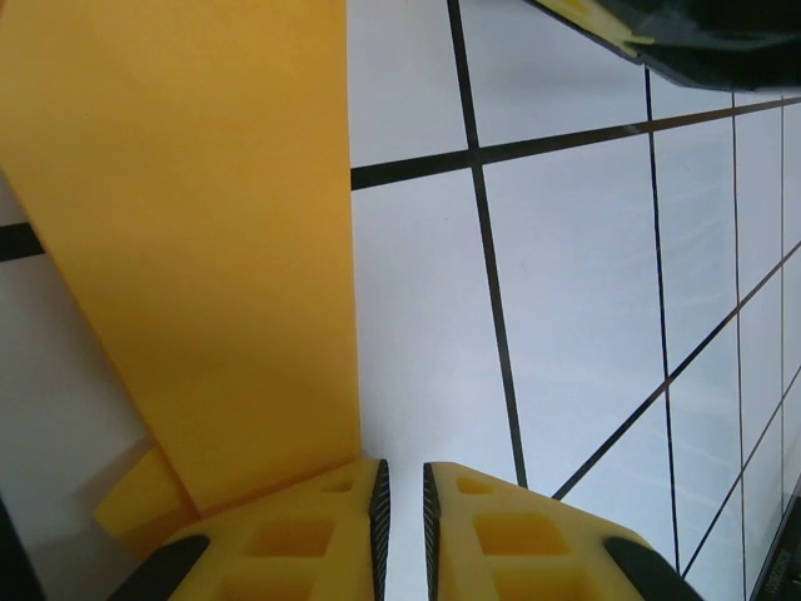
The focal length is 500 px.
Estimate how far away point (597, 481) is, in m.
0.164
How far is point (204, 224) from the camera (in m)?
0.072
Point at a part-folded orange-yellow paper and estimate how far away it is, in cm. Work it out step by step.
Location: (173, 130)
Endpoints: (53, 258), (351, 248)
Span in pixels = √((351 - 53)² + (258 - 248)²) = 298 px
True span ≈ 4.4 cm
Depth = focal length × true span / span in pixels = 500 × 4.4 / 298 = 7.4 cm
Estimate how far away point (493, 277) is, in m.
0.120
